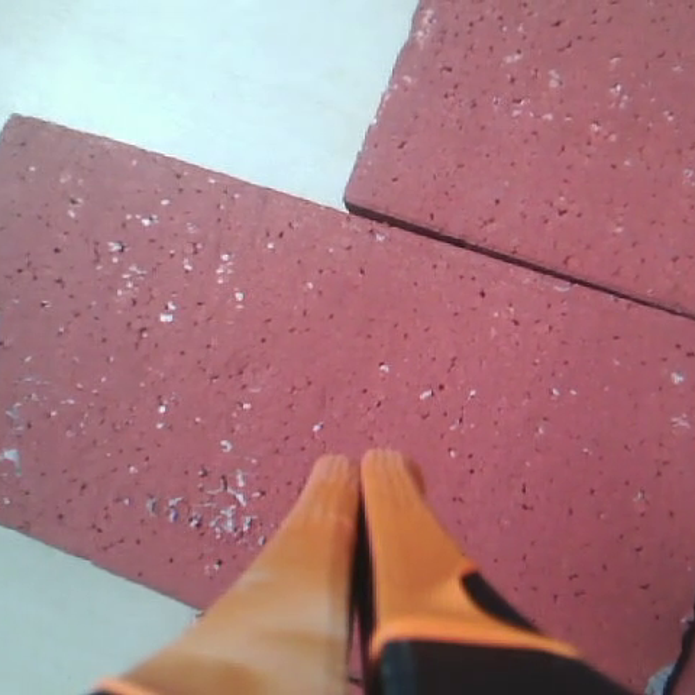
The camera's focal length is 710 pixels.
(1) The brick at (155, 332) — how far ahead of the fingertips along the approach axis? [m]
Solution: 0.095 meters.
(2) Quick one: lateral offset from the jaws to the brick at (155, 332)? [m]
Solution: 0.061 meters left.
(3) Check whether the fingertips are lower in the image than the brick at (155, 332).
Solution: Yes.
